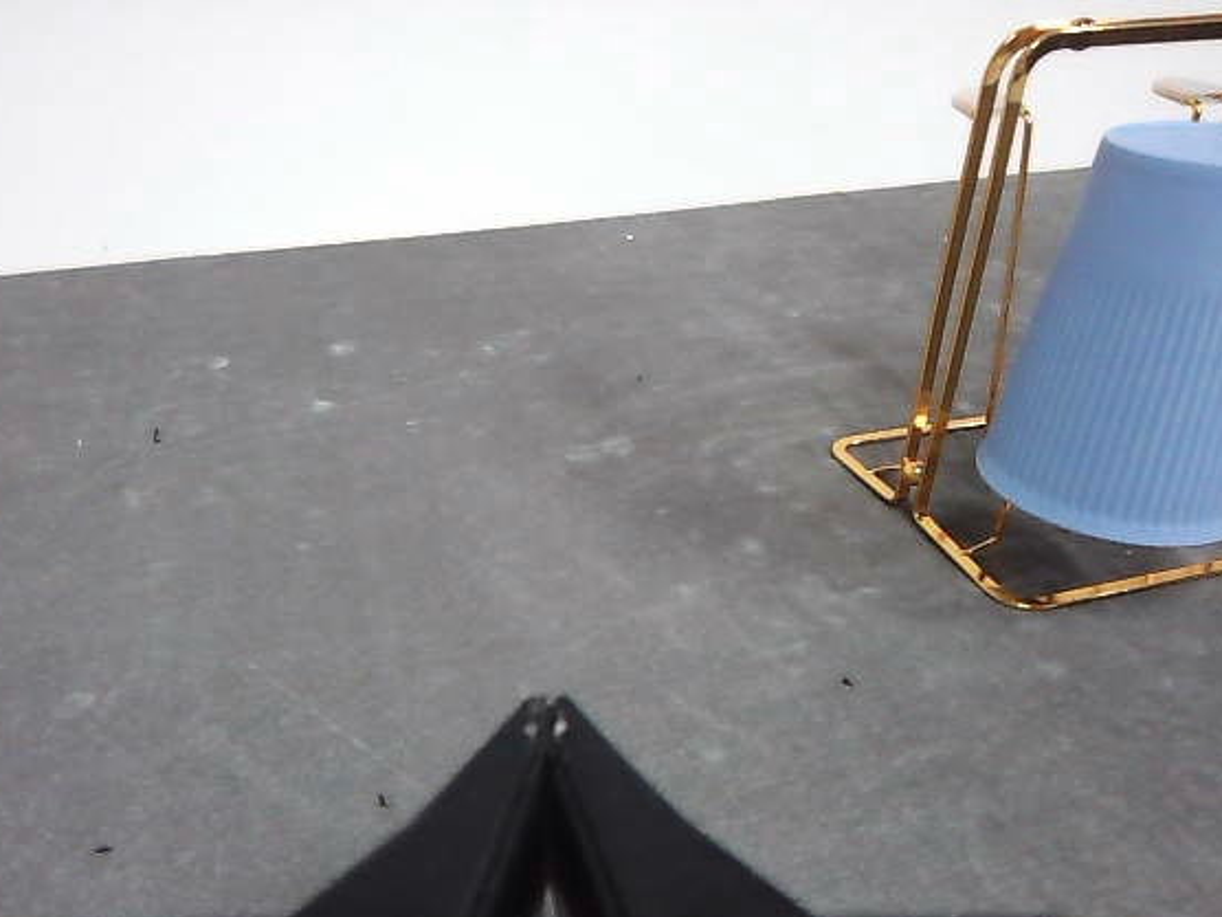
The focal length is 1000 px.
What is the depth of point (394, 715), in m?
0.299
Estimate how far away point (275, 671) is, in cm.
31.7
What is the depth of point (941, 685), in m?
0.307
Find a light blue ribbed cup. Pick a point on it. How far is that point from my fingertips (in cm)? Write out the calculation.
Where the fingertips would meet: at (545, 730), depth ~ 13.3 cm
Light blue ribbed cup: at (1108, 440), depth ~ 28.9 cm
Ahead = object depth - fingertip depth = 28.9 - 13.3 = 15.6 cm
Right of the fingertips ~ 16.2 cm
Down from the fingertips ~ -5.2 cm
Distance = sqrt(ahead**2 + right**2 + down**2) = sqrt(15.6**2 + 16.2**2 + (-5.2)**2) = 23.1 cm
